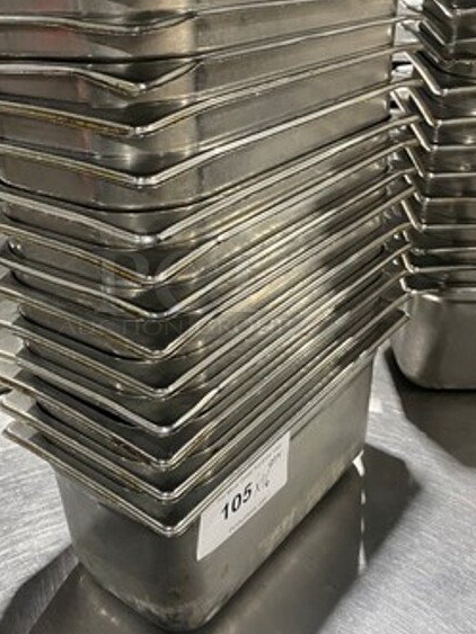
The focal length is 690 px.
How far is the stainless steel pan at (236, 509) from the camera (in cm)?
59.2
